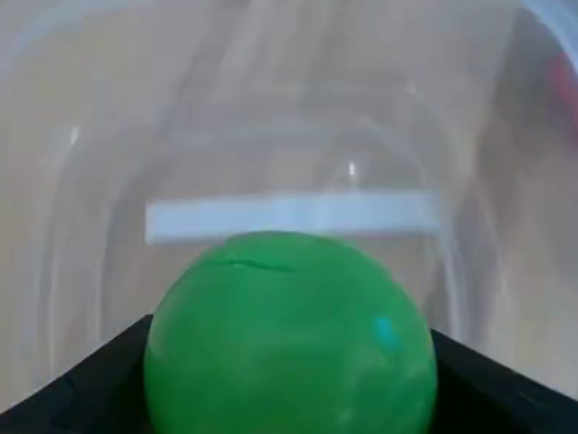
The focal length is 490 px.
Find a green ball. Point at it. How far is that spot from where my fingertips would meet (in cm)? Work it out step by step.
Where the fingertips would meet: at (280, 336), depth ≈ 10.9 cm
Green ball: at (288, 375), depth ≈ 6.9 cm
Ahead = object depth − fingertip depth = 6.9 − 10.9 = -4.0 cm
Right of the fingertips ≈ -0.3 cm
Down from the fingertips ≈ -0.1 cm
Straight-line distance = √(ahead² + right² + down²) = √((-4.0)² + (-0.3)² + (-0.1)²) = 4.0 cm
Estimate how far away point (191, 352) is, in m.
0.074
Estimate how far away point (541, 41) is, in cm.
14.8
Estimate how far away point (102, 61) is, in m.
0.168
